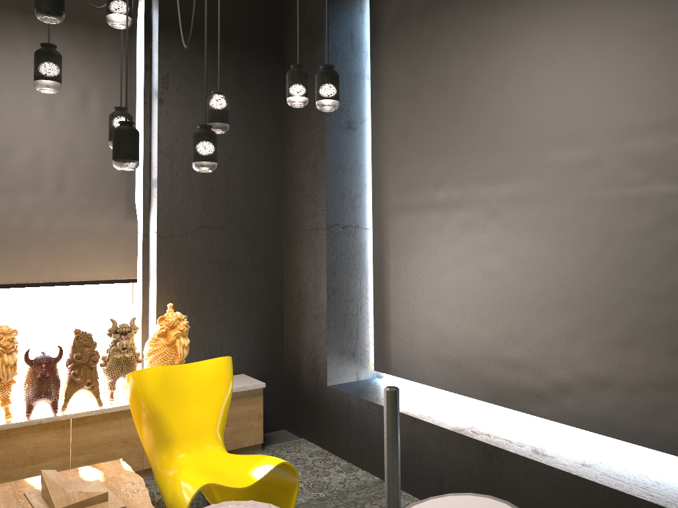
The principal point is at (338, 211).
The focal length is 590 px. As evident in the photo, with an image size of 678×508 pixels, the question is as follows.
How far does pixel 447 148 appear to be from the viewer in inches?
161

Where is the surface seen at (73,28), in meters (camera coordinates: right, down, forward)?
(-2.01, -1.39, 4.45)

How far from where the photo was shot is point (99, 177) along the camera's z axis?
4.50 m

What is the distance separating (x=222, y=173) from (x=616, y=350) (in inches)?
125

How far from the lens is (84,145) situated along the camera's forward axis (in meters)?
4.45

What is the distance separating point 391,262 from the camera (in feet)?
15.0

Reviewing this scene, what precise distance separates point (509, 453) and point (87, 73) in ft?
12.9

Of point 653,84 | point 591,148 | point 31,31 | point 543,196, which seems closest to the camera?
point 653,84

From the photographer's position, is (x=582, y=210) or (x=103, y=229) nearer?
(x=582, y=210)

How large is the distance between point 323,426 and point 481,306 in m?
1.65

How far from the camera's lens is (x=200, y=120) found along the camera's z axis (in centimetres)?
475

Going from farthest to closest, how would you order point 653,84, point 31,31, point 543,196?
point 31,31
point 543,196
point 653,84

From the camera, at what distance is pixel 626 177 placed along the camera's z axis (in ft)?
9.87

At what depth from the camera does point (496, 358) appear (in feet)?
12.1

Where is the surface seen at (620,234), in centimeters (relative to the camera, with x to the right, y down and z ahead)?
(146, 12, 303)

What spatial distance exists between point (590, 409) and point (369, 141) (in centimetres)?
261

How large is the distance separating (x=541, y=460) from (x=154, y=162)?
3392 millimetres

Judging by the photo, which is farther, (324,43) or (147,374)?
(324,43)

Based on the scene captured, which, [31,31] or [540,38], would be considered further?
[31,31]

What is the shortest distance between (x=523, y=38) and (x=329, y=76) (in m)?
1.37

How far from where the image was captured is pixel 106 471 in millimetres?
3331

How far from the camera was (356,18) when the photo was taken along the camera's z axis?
15.9 ft

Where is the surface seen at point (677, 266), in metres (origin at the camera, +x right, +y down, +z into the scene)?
(1.61, 0.26, 2.79)
